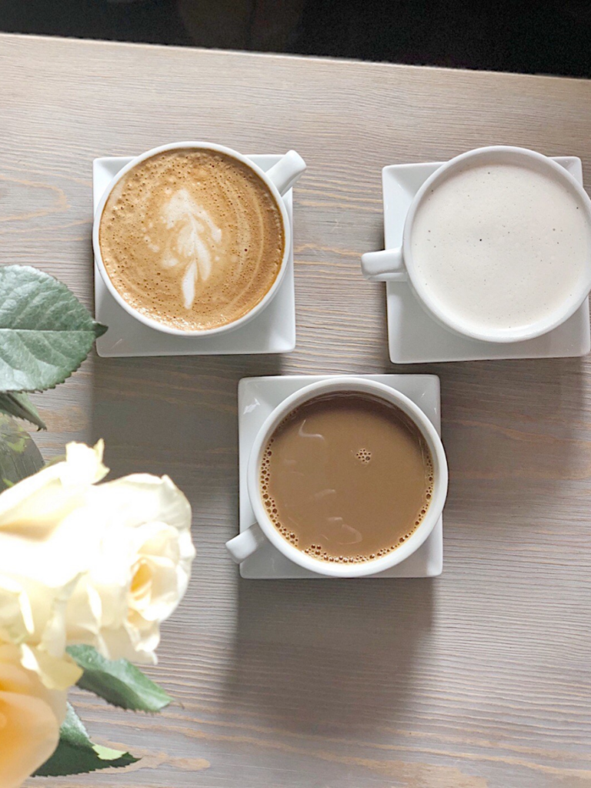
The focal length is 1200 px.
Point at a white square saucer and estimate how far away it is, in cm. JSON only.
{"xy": [248, 430], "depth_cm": 66.1}
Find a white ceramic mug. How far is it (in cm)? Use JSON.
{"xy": [291, 551], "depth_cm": 63.0}
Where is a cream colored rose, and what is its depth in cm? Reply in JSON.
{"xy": [134, 567], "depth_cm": 39.6}
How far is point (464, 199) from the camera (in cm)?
64.6
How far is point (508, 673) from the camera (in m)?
0.668
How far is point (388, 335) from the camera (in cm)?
66.5
